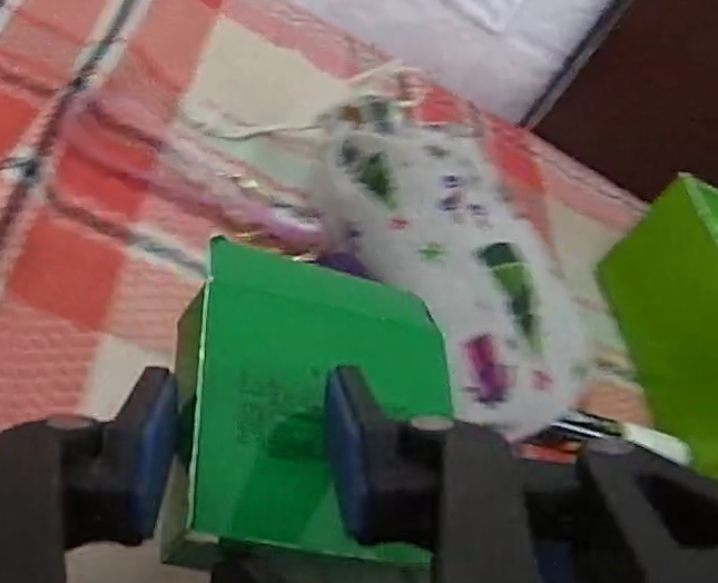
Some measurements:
**Question:** What is the distance between the camera and the spot at x=117, y=501? No need to be exact. Write numbers in words.
**Answer:** ninety-six millimetres

**Question:** Depth reading at the spot at x=416, y=186? No need to be exact. Write numbers in words.
**Answer:** two hundred sixty-eight millimetres

**Question:** what is distance of the spot at x=561, y=245 to the camera
No need to be exact. Write numbers in words.
**Answer:** four hundred eight millimetres

**Question:** What is the distance between the spot at x=43, y=503 and the spot at x=416, y=186, measured point to point? No need to be exact. Write numbers in words.
**Answer:** two hundred three millimetres

**Question:** What distance separates the spot at x=165, y=580 from the camera? No need to be exact. Write numbers in words.
**Answer:** one hundred eighty-seven millimetres

**Question:** How far does the camera sit from the spot at x=112, y=373? No need to be exact. Write numbers in words.
**Answer:** two hundred sixteen millimetres

